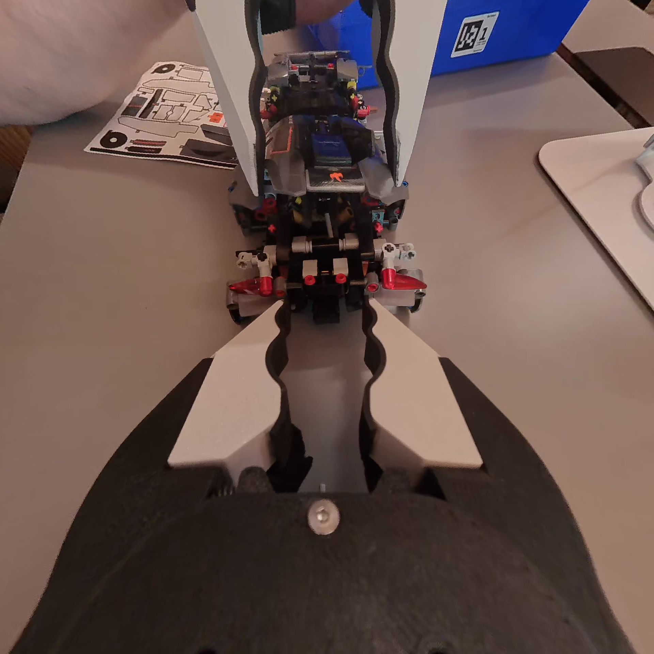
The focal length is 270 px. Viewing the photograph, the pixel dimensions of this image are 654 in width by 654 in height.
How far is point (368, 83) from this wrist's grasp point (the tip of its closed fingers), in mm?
284

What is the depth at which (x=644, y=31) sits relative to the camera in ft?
1.17

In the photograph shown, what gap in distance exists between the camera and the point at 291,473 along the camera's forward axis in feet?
0.49

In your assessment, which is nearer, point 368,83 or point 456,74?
point 368,83

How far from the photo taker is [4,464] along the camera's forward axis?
0.15 metres

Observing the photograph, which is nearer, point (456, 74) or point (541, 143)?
point (541, 143)

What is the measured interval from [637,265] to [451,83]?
264 millimetres

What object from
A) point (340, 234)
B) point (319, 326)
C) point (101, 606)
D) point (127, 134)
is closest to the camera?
point (101, 606)

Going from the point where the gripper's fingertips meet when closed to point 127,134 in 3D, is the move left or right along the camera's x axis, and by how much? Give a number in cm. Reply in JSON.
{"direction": "left", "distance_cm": 19.3}

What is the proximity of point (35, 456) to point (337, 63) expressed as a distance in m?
0.34

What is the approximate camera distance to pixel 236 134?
0.12 meters

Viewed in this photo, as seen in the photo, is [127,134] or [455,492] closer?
[455,492]

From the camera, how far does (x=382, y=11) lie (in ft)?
0.36

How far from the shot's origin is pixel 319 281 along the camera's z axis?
0.14 metres

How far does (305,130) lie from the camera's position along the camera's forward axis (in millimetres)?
145

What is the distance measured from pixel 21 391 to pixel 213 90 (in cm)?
32.7

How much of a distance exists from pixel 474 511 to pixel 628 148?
382mm

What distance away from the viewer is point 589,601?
43 mm

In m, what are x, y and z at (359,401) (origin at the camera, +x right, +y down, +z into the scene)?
(0.020, 0.045, 0.166)

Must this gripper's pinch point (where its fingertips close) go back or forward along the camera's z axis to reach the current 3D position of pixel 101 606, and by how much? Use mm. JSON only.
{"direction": "back", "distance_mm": 113}

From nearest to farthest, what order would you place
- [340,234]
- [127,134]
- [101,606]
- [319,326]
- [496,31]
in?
[101,606] → [340,234] → [319,326] → [127,134] → [496,31]

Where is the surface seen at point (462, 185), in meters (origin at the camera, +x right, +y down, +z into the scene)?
(0.119, -0.125, 0.241)

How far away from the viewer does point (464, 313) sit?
0.19 m

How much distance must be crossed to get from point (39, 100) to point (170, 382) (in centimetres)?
27.6

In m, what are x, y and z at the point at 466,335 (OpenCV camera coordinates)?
(0.094, 0.006, 0.184)

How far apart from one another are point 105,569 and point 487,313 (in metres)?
0.21

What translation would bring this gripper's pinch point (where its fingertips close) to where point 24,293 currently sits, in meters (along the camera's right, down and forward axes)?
(-0.213, -0.008, 0.040)
